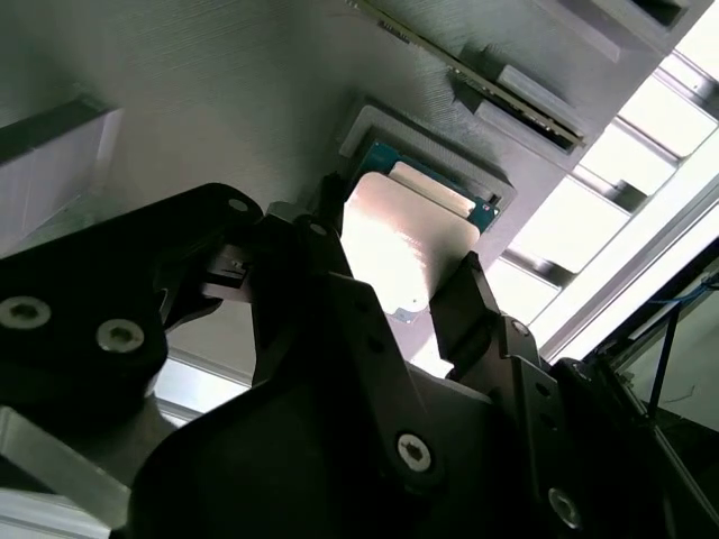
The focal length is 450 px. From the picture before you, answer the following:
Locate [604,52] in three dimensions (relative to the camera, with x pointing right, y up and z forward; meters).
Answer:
(0.074, 0.064, 0.132)

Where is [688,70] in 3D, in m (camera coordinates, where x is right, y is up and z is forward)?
(0.106, 0.063, 0.141)

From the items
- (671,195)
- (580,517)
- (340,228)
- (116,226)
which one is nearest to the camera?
(580,517)

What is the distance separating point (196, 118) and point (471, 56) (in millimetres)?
89

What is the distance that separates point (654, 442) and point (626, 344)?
1202mm

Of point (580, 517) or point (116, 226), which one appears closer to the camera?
point (580, 517)

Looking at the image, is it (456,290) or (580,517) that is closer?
(580,517)

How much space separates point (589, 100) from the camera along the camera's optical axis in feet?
0.458

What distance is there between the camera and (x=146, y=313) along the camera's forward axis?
0.241 ft

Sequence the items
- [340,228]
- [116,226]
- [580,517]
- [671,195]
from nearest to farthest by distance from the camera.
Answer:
[580,517] < [116,226] < [340,228] < [671,195]

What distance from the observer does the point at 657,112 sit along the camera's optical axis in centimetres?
14.8

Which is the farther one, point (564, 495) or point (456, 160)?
point (456, 160)

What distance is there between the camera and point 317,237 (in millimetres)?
113

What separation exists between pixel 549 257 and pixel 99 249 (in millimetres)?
159

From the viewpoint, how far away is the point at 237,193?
0.378 ft

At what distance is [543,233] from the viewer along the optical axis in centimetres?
17.3

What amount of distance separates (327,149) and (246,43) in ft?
0.131

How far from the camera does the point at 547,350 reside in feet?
0.675

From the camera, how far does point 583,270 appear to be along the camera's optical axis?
0.598 ft

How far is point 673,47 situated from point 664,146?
53mm

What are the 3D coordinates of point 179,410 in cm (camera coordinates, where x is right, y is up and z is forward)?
(-9.2, -7.4, 22.8)

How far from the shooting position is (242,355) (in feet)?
0.655

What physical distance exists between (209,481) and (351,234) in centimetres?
9.8
